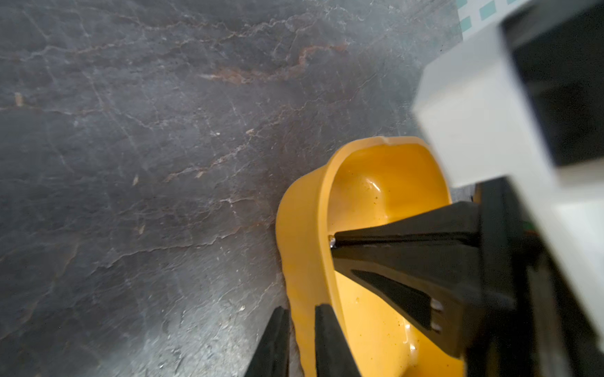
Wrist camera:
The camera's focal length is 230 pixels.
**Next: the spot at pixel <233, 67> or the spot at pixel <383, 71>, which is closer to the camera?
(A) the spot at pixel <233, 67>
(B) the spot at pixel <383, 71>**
A

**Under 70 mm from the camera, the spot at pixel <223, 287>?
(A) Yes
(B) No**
B

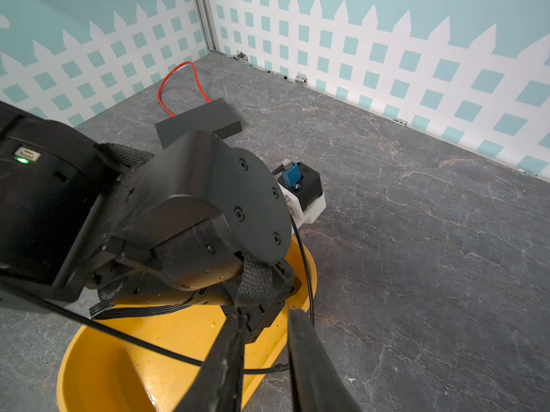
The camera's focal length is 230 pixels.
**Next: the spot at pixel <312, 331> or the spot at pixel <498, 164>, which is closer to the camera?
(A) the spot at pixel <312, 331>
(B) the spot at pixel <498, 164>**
A

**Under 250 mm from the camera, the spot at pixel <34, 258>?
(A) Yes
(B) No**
A

